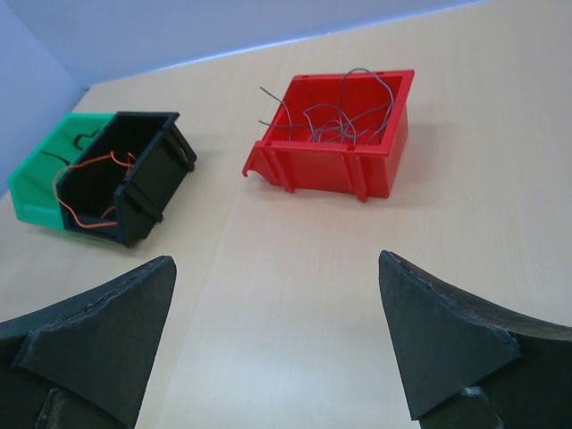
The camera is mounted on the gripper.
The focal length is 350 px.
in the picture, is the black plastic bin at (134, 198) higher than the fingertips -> Yes.
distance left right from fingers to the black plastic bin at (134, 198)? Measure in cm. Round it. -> 17 centimeters left.
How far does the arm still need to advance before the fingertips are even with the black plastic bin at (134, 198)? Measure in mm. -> 197 millimeters.
